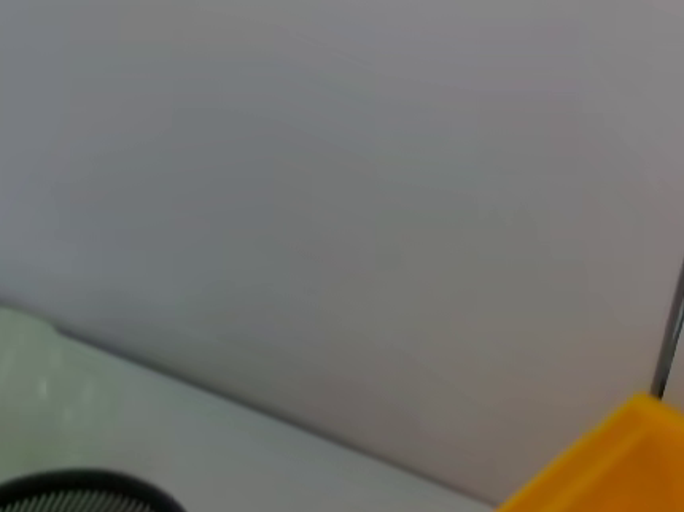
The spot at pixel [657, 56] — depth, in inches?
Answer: 11.5in
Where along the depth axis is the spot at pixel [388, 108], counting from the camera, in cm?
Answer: 35.2cm
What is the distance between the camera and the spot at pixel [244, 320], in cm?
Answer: 45.1cm
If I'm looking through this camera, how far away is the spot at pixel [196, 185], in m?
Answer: 0.424m
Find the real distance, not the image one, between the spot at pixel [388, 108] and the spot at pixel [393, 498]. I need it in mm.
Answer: 176mm
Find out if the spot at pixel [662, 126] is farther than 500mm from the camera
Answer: no
